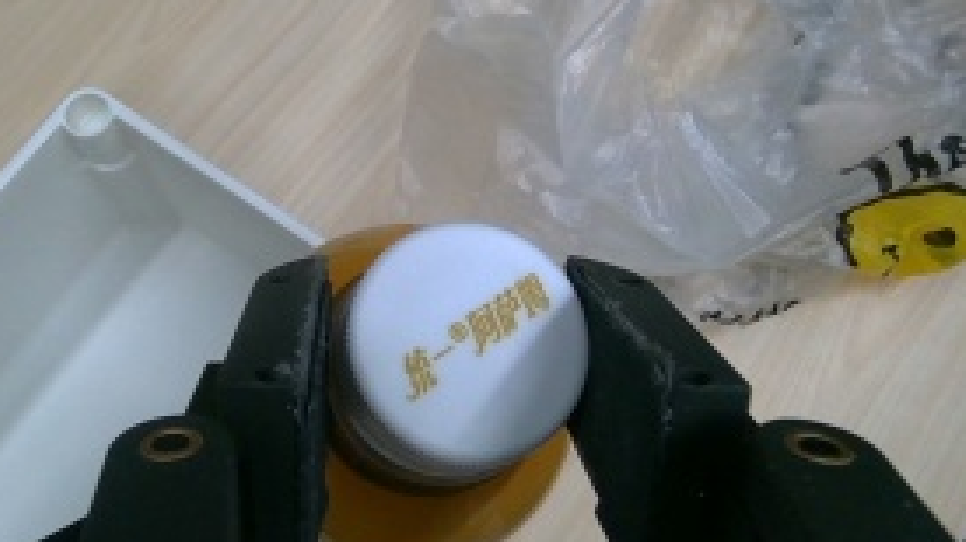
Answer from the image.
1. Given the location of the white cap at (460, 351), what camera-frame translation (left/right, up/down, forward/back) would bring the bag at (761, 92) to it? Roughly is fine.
Left 139 millimeters, then down 79 millimeters, then back 206 millimeters
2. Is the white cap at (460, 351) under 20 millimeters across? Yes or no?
No
